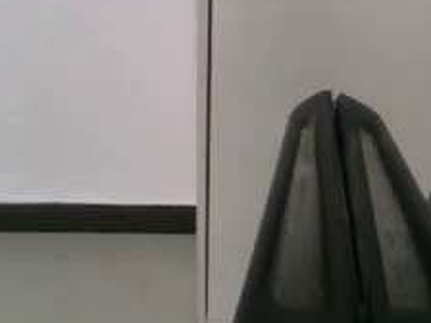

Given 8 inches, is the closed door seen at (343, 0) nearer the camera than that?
no
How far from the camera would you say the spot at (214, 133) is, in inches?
21.2 inches
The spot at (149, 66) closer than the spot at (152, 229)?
yes
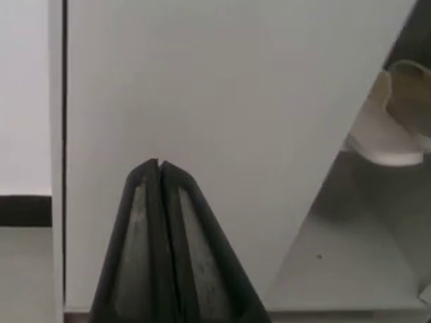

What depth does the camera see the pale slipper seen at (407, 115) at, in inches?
20.8 inches
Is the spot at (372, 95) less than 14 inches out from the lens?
no
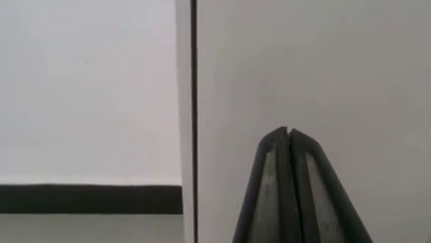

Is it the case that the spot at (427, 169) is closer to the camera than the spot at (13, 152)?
yes
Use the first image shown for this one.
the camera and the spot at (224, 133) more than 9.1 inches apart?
yes
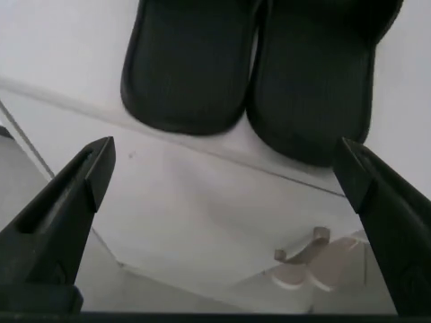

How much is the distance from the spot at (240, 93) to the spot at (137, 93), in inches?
2.9 inches
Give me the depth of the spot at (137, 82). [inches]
8.2 inches
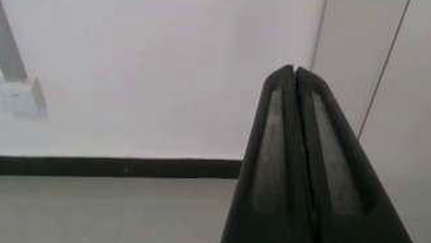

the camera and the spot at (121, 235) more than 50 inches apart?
no
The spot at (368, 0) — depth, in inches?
19.0 inches
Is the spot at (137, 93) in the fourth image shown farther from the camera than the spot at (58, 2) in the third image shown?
no
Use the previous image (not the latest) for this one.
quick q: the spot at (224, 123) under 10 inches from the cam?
yes
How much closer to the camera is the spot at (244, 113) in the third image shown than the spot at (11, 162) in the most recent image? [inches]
27.3 inches
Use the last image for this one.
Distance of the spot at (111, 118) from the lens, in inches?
34.3 inches
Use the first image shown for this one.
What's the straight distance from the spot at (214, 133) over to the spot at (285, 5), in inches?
5.3 inches
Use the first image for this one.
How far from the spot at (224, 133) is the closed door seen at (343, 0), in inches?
6.1 inches
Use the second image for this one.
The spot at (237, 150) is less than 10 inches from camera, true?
no
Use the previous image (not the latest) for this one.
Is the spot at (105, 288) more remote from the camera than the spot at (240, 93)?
yes
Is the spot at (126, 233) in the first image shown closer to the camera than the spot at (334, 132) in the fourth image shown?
no
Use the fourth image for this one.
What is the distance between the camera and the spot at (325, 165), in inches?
8.2 inches
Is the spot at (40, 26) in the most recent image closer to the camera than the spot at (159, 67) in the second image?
no
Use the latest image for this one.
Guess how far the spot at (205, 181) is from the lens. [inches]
38.7 inches
